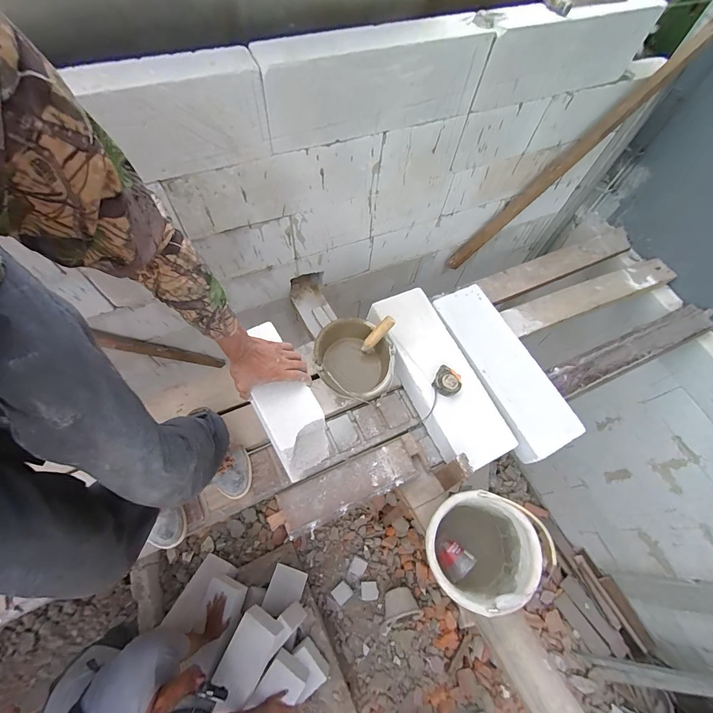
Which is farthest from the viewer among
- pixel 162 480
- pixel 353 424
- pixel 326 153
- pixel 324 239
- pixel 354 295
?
pixel 354 295

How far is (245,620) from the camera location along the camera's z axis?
191.0 centimetres

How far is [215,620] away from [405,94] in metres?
2.645

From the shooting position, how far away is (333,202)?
1.156m

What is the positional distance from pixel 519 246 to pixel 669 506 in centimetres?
162.1

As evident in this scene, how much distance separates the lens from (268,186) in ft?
3.336

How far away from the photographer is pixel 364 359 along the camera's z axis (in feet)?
3.841

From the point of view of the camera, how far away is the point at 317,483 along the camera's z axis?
107.4 cm

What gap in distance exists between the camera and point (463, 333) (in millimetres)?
1233

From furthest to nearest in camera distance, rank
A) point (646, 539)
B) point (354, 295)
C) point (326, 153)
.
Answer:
point (646, 539) > point (354, 295) > point (326, 153)

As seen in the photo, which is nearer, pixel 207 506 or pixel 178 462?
pixel 178 462

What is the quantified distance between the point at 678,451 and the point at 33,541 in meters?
2.437

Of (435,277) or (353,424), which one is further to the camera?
(435,277)

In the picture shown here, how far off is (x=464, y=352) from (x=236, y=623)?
2028mm

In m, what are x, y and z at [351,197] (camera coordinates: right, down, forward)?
(-0.016, -0.516, 1.170)

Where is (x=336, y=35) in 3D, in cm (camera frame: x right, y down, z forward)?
(-4.5, -72.4, 81.1)

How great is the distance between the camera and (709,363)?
1.530 meters

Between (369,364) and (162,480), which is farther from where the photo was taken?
(369,364)

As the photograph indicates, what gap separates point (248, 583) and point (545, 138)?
2900 mm

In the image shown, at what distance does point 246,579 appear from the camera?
2.411 m

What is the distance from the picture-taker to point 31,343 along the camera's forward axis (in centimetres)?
43.4

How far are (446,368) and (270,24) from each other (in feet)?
3.164

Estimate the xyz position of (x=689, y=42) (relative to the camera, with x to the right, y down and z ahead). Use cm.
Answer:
(101.4, -95.9, 109.8)
